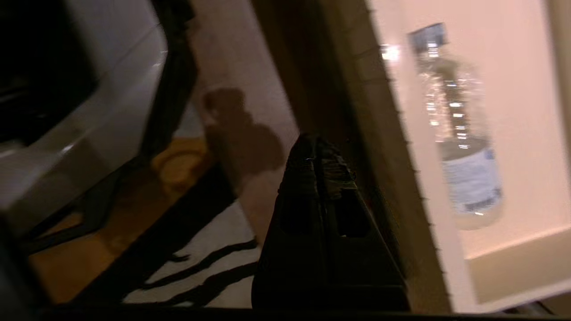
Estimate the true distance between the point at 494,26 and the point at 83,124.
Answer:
~46.2 centimetres
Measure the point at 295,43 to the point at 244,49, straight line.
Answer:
~10.2 centimetres
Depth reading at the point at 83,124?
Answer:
~35.2 centimetres
